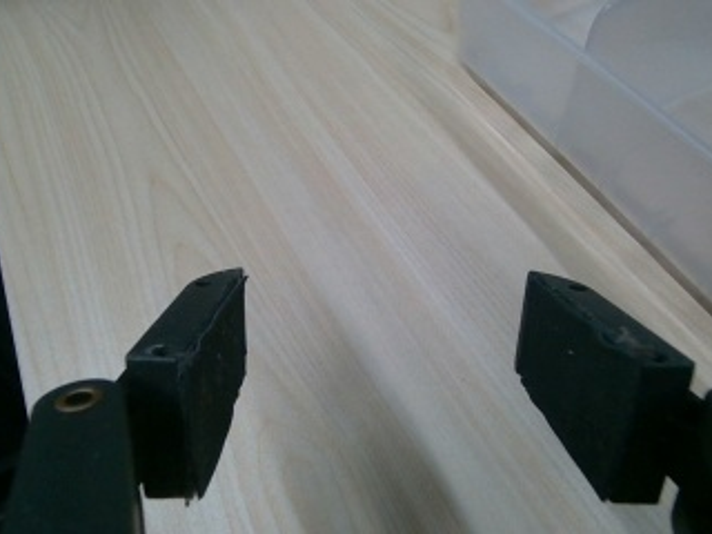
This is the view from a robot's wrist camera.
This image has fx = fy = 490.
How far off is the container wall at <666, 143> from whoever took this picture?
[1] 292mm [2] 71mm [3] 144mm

[3]

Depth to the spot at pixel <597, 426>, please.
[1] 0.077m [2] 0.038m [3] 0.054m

[1]

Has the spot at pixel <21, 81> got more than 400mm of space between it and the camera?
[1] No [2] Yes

[1]

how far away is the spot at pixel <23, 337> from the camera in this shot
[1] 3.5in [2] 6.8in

[2]

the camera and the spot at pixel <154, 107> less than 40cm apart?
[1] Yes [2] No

[1]

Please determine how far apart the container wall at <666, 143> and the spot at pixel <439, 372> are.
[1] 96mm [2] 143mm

[1]

